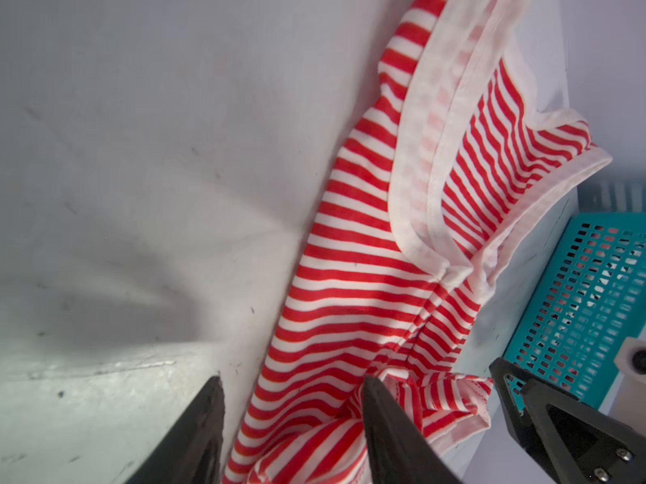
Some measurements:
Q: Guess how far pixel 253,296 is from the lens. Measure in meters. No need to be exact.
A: 0.11 meters
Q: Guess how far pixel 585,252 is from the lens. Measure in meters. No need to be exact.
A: 0.40 meters
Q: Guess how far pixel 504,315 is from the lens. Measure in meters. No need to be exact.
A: 0.36 meters
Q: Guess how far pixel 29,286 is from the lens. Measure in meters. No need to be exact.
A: 0.06 meters
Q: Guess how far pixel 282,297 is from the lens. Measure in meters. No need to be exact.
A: 0.12 meters
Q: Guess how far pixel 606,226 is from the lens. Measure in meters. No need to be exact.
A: 0.39 meters
